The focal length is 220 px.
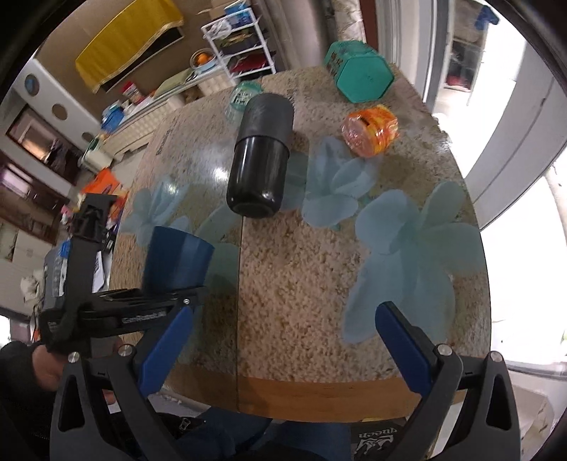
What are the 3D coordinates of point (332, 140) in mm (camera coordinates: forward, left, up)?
(298, -71, 150)

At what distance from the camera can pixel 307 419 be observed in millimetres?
188

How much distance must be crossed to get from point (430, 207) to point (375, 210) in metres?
0.077

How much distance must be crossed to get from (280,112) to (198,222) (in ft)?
0.656

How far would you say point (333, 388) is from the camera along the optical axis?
7.72 inches

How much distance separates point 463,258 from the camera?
199 mm

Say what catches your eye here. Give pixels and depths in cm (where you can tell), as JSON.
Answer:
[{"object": "teal hexagonal tin", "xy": [360, 70], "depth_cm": 24.8}, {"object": "round speckled table", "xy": [283, 283], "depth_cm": 25.0}, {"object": "orange jar", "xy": [370, 131], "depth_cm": 21.9}, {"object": "black cylinder flask", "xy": [260, 155], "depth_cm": 23.8}, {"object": "clear green-labelled bottle", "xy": [240, 98]}]

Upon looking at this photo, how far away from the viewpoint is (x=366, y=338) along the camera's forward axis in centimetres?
20.6

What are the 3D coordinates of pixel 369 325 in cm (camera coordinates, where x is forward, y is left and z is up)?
(21.0, -9.0, -9.2)

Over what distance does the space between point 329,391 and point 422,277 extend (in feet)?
0.541

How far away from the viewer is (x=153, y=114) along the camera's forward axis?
4.820 feet

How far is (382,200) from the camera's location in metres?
0.250

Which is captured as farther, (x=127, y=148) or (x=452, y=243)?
(x=127, y=148)

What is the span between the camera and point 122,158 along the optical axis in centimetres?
195.6

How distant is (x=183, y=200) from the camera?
33.8cm

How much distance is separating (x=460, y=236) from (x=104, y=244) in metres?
1.217

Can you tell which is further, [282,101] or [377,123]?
[282,101]

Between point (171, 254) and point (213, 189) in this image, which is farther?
point (213, 189)
